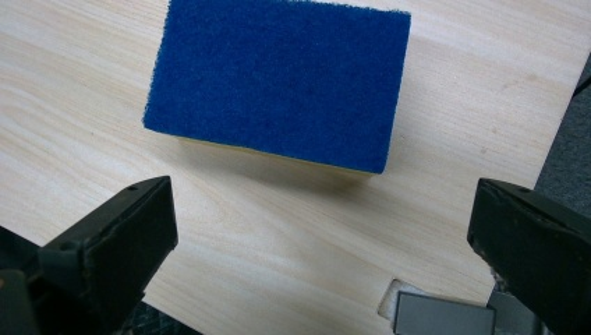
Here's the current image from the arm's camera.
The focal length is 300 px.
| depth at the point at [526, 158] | 15 centimetres. |
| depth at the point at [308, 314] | 16 centimetres. |
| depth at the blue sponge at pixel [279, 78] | 13 centimetres. |
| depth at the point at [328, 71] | 13 centimetres. |
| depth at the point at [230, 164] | 17 centimetres. |
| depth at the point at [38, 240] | 18 centimetres. |
